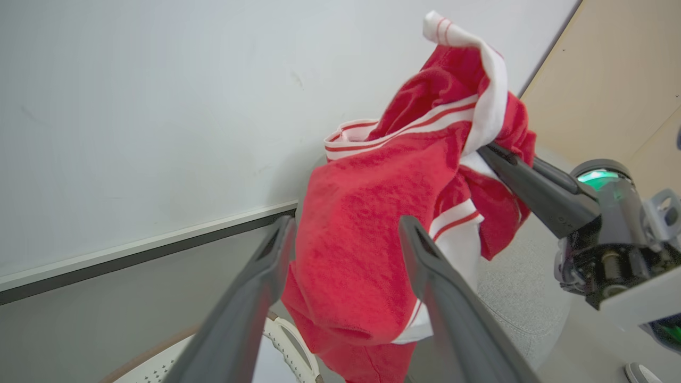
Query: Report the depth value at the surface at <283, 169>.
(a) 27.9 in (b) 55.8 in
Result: a
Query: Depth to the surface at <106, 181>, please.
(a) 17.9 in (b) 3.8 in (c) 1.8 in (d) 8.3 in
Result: a
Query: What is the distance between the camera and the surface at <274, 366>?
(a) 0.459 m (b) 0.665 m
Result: a
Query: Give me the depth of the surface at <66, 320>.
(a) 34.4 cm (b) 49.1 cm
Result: b
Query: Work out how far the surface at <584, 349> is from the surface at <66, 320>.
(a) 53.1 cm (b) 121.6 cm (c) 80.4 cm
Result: b
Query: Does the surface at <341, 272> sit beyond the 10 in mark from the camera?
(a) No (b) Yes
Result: a
